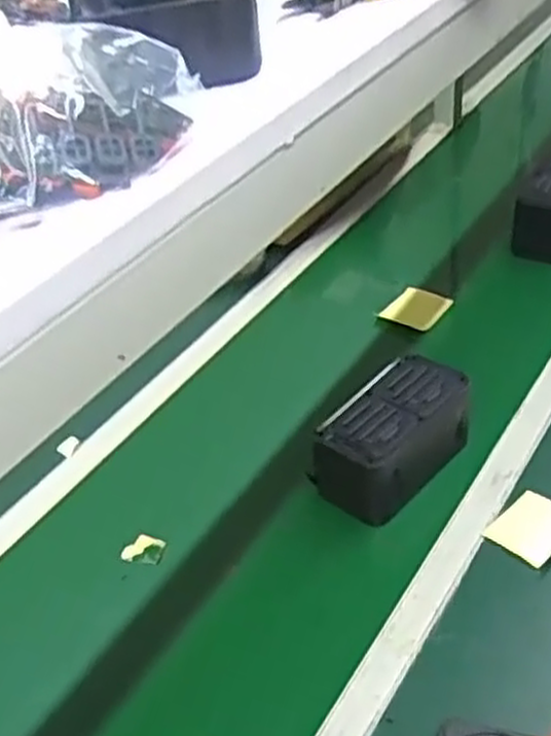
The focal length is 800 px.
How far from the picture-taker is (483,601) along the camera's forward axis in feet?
2.373

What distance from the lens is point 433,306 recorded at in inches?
43.29

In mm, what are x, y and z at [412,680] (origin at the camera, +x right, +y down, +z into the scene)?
(122, 279, 672)

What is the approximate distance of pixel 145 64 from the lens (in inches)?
13.98

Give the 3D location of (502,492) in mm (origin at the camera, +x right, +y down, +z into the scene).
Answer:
(243, 134, 826)

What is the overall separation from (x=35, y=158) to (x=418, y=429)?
0.547 metres

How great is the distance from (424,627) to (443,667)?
0.043 meters

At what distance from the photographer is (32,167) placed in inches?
12.49

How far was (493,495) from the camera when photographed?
822 millimetres

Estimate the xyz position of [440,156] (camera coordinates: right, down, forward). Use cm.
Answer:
(31.4, -38.4, 153.9)

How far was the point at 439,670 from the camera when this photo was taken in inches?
26.79

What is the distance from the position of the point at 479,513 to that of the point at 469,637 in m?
0.147

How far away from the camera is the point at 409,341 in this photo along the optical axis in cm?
108.5

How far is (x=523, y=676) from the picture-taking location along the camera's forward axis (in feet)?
2.196

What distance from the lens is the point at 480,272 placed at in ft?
3.703
